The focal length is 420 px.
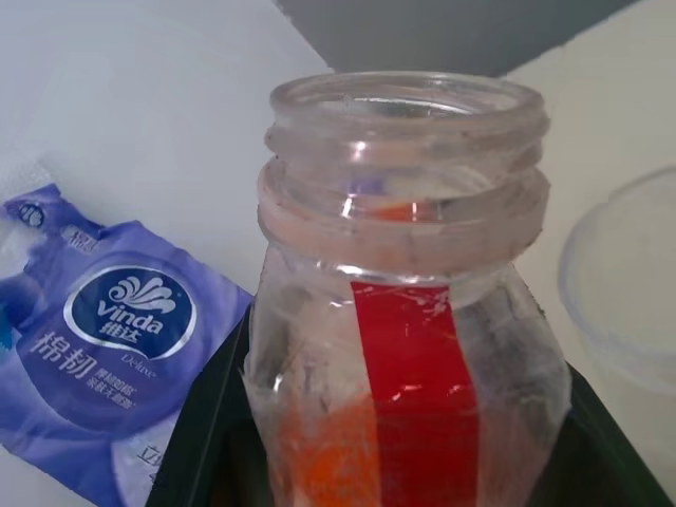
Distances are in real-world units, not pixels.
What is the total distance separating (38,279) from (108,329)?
0.094 m

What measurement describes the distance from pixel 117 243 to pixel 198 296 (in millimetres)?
106

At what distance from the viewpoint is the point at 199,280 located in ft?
1.455

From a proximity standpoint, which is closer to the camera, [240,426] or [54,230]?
[240,426]

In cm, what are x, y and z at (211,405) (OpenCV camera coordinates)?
(-1.9, 2.3, 6.4)

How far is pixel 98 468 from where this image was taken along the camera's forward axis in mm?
360

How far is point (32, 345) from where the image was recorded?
379 mm

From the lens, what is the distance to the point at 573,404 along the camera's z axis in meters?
0.069

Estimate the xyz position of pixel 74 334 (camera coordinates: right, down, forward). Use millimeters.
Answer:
(-250, 75, 391)

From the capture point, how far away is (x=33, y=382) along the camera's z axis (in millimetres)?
366

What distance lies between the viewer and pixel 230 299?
0.441 metres

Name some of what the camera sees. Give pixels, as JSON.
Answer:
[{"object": "red label strip", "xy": [406, 380]}]

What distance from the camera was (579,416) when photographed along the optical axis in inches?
2.62

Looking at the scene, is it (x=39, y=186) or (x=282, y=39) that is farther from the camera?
(x=282, y=39)

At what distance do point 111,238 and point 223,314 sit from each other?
5.89 inches

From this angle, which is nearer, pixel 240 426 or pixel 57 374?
pixel 240 426

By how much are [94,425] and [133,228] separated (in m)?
0.204

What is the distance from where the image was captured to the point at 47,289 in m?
0.412
